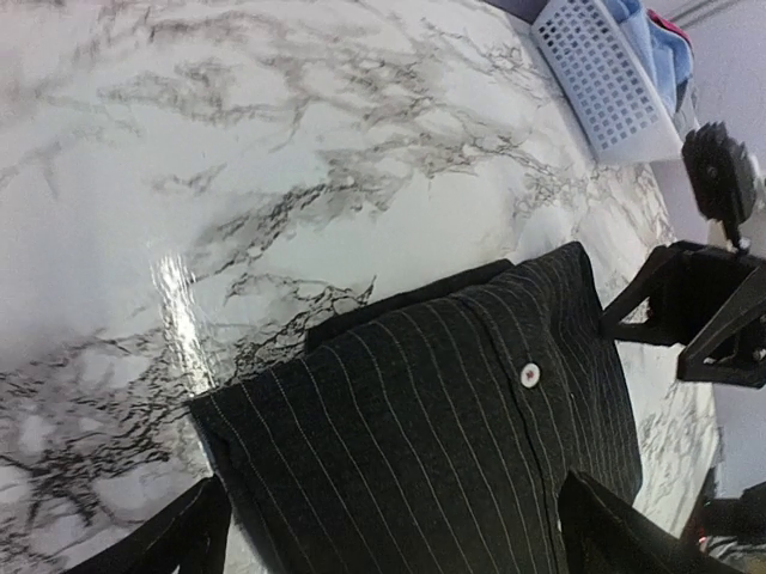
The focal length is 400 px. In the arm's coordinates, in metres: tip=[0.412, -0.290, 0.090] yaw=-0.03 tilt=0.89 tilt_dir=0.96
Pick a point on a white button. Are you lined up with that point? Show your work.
White button: pixel (530, 373)
Going straight down, the gripper lands at: (313, 474)
Offset right in the image ≈ 0.098 m
Offset up in the image ≈ 0.038 m
Image right, in the arm's axes = (cos(yaw), sin(yaw)) = (cos(-0.03), sin(-0.03)) = (1.000, -0.030)
Image up, in the arm's axes = (-sin(yaw), cos(yaw)) = (0.030, 1.000)
Move = offset right · image right + offset up · image up = 0.098 · (1.000, -0.030) + 0.038 · (0.030, 1.000) = (0.099, 0.035) m
Goal = tip + move = (0.412, -0.290) + (0.099, 0.035) = (0.511, -0.255) m
Distance to move = √(0.099² + 0.035²) = 0.105 m
Lined up (within 0.02 m)? 0.105 ≥ 0.02, so no
